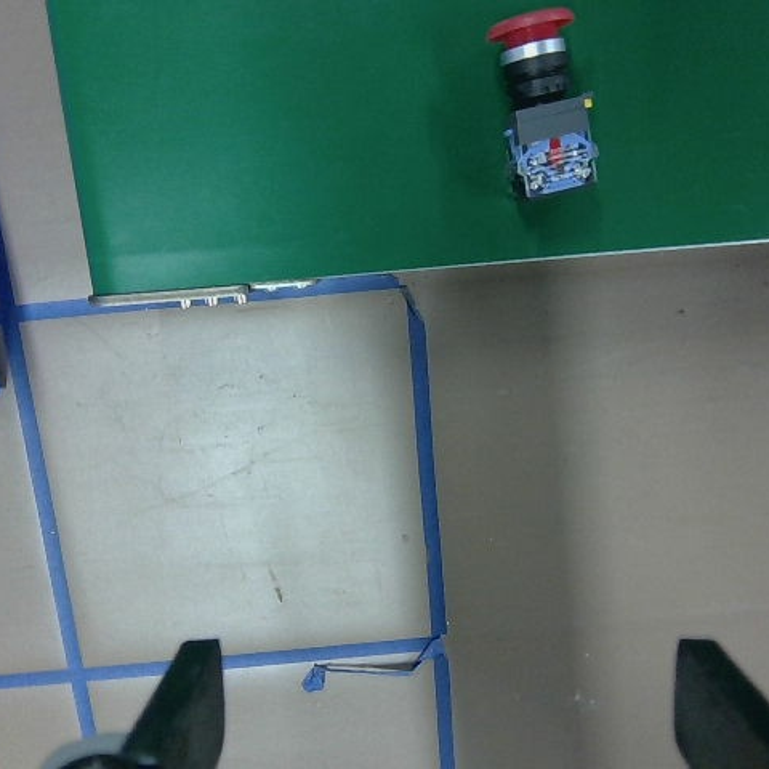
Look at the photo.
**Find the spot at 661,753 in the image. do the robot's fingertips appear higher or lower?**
higher

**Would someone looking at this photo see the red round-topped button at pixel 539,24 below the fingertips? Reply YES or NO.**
NO

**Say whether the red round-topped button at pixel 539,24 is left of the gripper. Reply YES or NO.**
NO

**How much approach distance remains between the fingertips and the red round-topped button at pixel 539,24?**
18.2 centimetres

